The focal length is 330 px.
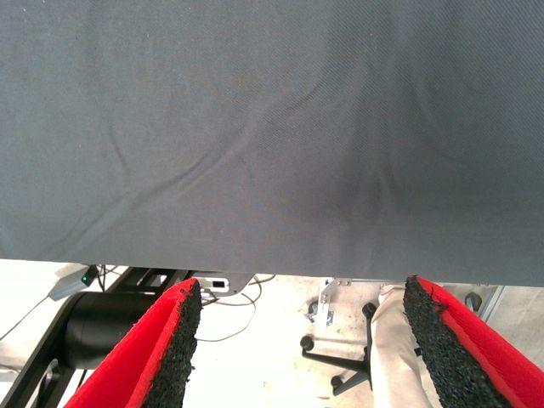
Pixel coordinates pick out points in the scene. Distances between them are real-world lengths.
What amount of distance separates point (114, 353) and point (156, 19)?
15.5cm

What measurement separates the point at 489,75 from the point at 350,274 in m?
0.149

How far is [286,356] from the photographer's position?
1863 millimetres

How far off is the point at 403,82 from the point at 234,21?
0.299ft

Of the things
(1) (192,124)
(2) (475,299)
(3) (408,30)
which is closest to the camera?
(3) (408,30)

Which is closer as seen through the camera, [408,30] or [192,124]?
[408,30]

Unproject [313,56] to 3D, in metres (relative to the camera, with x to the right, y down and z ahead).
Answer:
(0.020, -0.078, 0.165)

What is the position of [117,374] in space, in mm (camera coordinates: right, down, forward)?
(-31, 33, 64)

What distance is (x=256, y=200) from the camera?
0.695 ft

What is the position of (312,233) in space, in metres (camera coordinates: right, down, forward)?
(0.026, 0.016, 0.223)

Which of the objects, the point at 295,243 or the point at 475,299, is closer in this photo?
the point at 295,243

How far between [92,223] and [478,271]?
0.902 feet

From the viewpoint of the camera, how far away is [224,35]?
0.531 ft

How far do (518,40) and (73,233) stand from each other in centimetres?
28.9

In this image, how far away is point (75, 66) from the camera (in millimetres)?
172

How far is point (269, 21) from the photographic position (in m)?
0.158

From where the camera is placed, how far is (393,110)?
0.583 feet

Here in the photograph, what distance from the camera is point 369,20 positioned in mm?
156

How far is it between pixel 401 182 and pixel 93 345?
506mm

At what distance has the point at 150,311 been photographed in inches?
3.20

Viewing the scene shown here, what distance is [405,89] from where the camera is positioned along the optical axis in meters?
0.172

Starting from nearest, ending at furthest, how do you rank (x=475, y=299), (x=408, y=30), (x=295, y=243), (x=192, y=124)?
1. (x=408, y=30)
2. (x=192, y=124)
3. (x=295, y=243)
4. (x=475, y=299)

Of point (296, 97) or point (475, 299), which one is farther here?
point (475, 299)
